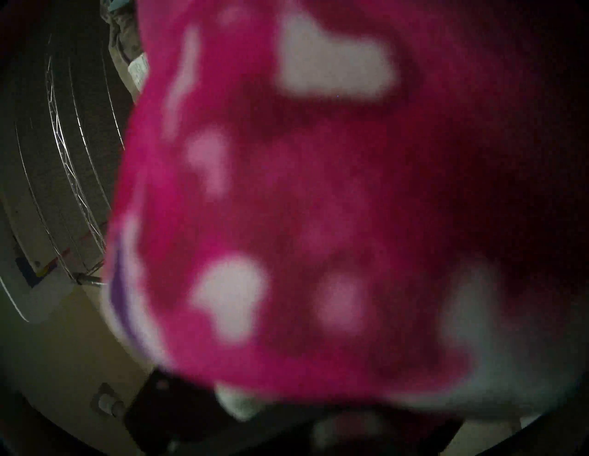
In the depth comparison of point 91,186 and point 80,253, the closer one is point 91,186.
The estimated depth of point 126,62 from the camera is 243 millimeters.
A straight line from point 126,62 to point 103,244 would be 343 millimeters long.
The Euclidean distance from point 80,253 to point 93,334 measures 1708 millimeters.
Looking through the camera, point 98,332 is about 1600 millimeters away.
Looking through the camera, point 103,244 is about 402 millimeters away.
